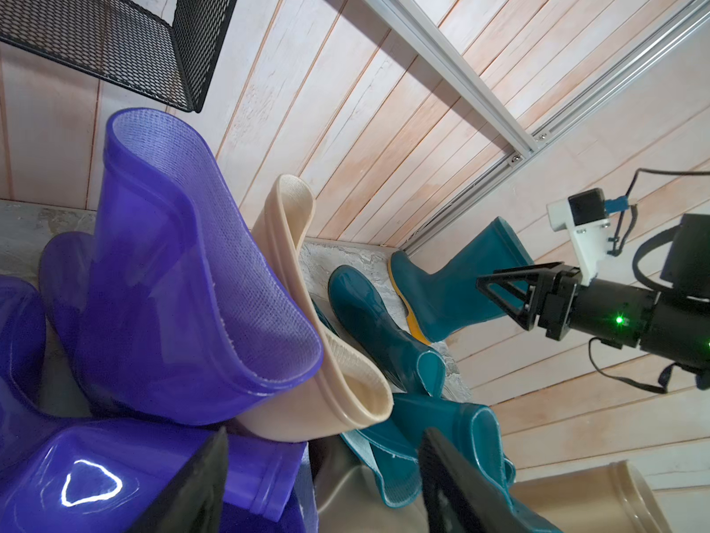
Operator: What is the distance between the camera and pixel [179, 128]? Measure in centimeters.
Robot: I'd say 15.7 cm.
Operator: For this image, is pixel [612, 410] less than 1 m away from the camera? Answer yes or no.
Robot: yes
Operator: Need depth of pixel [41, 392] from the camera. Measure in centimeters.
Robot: Depth: 22.9 cm.
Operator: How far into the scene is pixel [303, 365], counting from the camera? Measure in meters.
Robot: Approximately 0.136 m.
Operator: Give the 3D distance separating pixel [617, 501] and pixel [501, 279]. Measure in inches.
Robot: Straight line: 9.1 in.
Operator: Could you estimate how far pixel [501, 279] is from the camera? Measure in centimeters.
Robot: About 40.7 cm.
